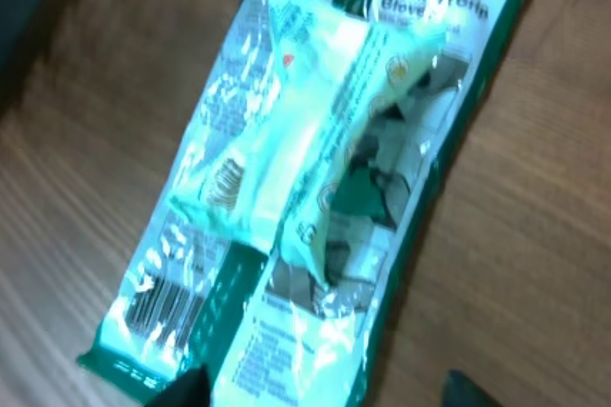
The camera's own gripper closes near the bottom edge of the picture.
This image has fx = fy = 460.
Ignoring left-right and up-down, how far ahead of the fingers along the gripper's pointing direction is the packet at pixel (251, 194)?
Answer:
Approximately 0.105 m.
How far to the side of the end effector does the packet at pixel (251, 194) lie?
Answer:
Left by 0.030 m.
